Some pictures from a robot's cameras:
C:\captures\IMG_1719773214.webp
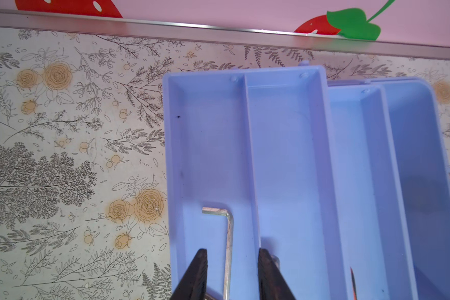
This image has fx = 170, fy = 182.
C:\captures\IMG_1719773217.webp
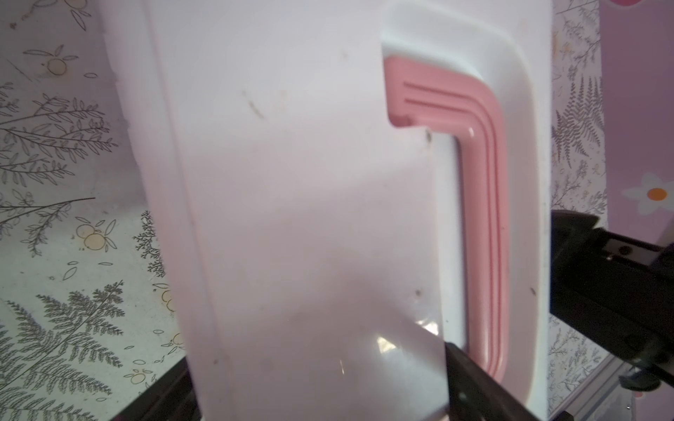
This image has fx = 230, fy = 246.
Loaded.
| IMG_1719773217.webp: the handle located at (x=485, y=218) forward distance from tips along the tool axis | 2 cm |
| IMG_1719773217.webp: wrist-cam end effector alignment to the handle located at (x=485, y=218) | 6 cm to the right / 5 cm up |
